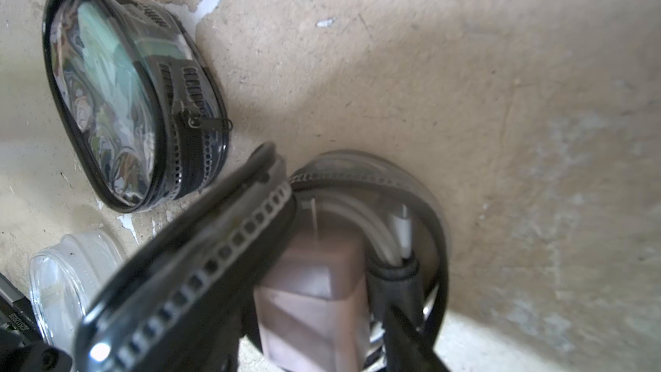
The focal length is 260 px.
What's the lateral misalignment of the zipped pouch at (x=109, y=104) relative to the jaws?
From here, 99 mm to the left.
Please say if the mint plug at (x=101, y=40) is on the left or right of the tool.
Easy: left.
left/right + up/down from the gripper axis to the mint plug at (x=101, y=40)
You'd move 94 mm to the left and 86 mm up.
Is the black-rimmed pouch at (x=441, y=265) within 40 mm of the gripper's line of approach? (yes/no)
No.
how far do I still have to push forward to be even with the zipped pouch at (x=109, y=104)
Around 64 mm to go.
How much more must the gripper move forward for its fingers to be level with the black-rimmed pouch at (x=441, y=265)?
Roughly 8 mm.
